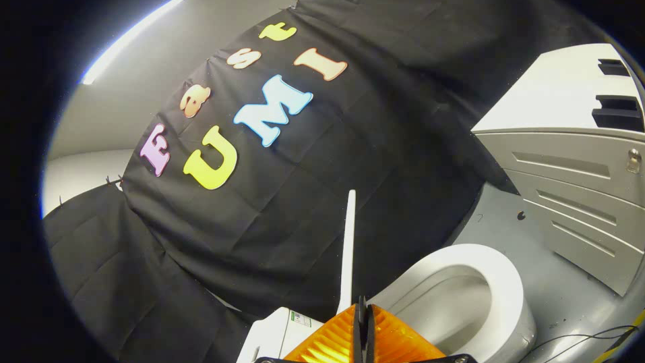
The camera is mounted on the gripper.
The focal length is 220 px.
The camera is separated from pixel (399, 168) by 1.062 m.
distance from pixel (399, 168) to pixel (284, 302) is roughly 1.023 m
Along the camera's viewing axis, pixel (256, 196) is 1.066 m out.
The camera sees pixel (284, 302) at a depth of 1.019 m.
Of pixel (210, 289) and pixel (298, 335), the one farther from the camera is pixel (210, 289).
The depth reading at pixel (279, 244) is 1.048 m.
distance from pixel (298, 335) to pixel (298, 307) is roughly 0.691 m
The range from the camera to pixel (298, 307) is 1.017 m.
